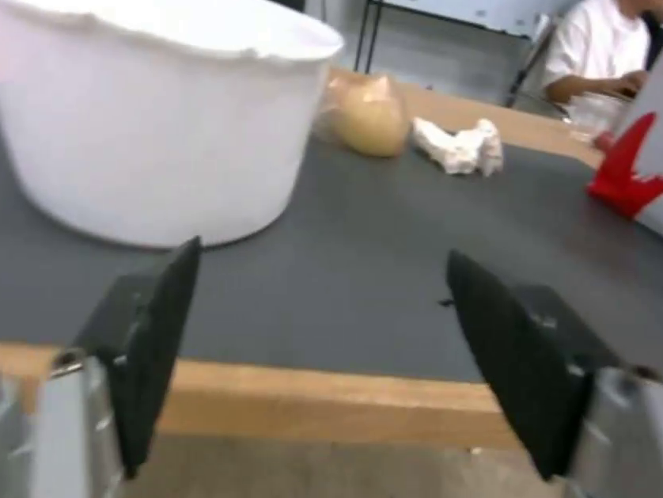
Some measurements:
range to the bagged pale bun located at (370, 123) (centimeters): 38.4
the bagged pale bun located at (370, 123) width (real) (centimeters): 7.8
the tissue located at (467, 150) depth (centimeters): 42.4
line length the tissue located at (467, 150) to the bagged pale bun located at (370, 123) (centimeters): 12.3
